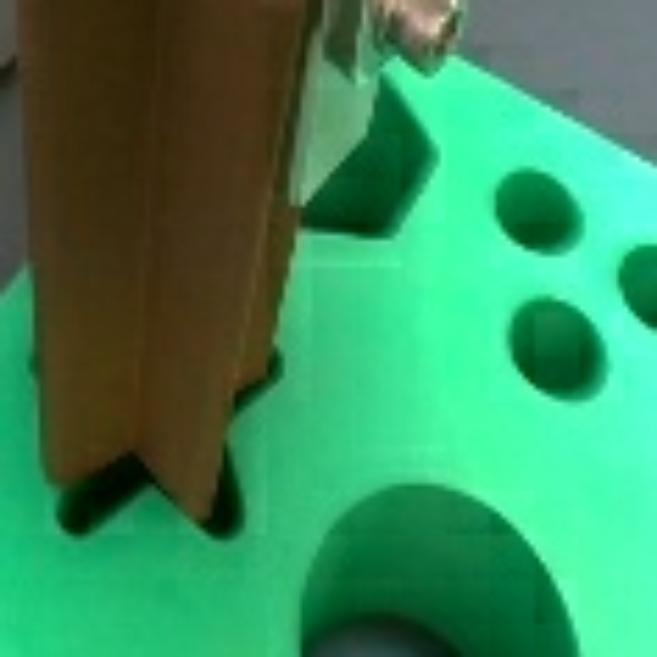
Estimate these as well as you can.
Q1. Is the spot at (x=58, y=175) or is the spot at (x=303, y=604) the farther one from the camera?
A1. The spot at (x=303, y=604).

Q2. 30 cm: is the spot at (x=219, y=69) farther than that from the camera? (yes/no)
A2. No.

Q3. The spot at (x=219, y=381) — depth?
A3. 14.2 cm.

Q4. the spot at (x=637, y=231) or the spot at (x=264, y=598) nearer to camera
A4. The spot at (x=264, y=598).

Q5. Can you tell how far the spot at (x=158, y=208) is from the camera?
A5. 13.1 cm.

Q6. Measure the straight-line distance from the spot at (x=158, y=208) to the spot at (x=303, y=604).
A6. 7.9 cm.

